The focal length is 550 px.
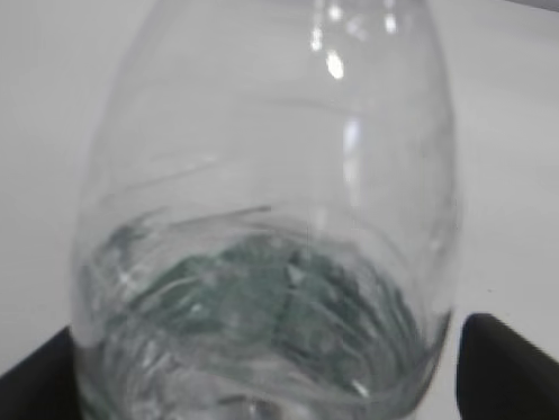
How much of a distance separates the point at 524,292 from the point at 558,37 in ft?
1.185

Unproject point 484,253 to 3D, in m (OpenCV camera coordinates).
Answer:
(0.096, 0.020, 0.262)

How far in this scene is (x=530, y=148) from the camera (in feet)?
1.141

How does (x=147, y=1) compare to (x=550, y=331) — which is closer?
(x=550, y=331)

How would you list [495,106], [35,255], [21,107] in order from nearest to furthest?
1. [35,255]
2. [21,107]
3. [495,106]

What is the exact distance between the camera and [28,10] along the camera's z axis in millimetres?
392

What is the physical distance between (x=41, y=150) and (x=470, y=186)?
0.225m

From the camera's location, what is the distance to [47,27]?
377mm

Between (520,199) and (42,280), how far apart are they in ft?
0.786

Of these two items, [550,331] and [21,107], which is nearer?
[550,331]

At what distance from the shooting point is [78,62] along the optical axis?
34.6 centimetres

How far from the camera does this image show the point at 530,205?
299 mm

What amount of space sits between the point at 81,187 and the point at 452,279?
172 mm

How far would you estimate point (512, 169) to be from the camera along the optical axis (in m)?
0.325

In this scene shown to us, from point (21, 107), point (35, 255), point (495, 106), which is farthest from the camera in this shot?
point (495, 106)

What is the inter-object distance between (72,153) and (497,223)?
216mm

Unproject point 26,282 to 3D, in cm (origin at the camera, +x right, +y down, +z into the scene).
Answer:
(-9.5, 2.7, 20.9)

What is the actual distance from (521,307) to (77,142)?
223mm

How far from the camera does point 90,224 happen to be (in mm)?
237

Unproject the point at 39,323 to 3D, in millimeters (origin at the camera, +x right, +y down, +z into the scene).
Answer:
(-84, 40, 196)

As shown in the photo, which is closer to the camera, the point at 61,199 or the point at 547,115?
the point at 61,199

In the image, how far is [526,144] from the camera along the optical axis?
350mm

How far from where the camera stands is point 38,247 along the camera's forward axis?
22.3 cm
